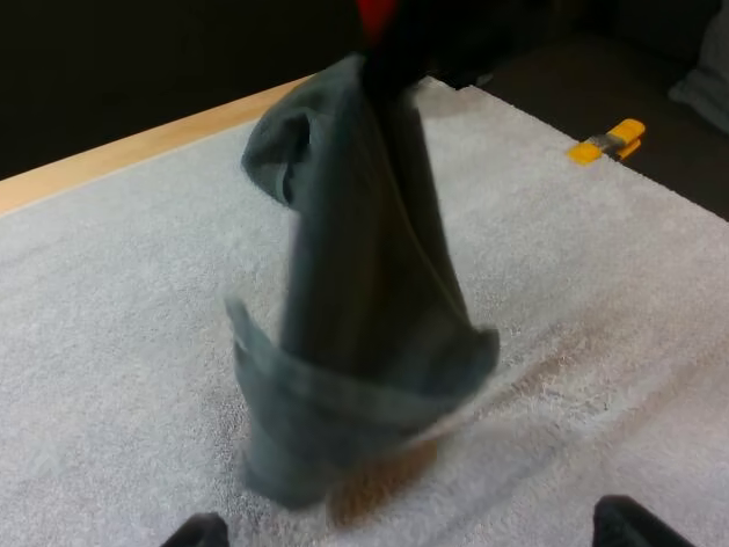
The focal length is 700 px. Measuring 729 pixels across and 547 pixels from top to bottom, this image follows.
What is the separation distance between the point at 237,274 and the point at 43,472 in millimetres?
175

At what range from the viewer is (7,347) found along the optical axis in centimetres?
43.6

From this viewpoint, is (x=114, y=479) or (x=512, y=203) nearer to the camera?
(x=114, y=479)

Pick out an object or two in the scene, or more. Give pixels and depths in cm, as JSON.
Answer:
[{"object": "yellow clip", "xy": [610, 139], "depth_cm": 79.0}]

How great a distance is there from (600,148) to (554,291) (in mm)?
237

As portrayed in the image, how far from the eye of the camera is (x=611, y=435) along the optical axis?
19.93 inches

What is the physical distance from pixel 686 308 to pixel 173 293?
1.384 feet

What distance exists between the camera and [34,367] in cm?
42.9

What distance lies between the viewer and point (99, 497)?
383 millimetres

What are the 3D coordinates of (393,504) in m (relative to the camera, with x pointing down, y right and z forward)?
(0.150, 0.019, 0.458)

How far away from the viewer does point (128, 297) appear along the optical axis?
0.471 meters

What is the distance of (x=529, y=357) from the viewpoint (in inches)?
21.71

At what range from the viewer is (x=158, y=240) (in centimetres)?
50.8

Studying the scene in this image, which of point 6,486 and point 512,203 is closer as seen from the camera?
point 6,486

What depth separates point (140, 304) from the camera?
469 millimetres

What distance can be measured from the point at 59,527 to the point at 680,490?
0.388 metres

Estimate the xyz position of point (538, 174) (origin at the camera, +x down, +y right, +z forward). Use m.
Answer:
(-0.101, 0.177, 0.721)
